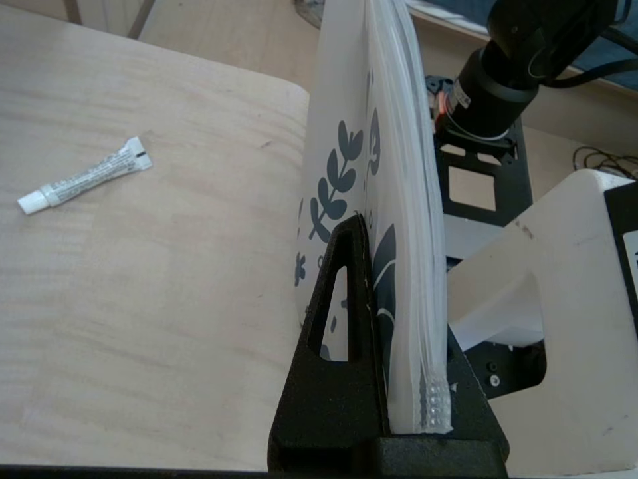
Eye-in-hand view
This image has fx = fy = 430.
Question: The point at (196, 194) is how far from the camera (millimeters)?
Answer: 279 millimeters

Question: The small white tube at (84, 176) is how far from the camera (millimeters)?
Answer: 255 millimeters

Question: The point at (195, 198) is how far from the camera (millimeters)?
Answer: 277 millimeters

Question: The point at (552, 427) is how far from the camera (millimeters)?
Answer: 194 millimeters

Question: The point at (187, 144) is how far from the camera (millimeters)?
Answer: 294 millimeters

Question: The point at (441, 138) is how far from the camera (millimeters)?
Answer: 519 millimeters

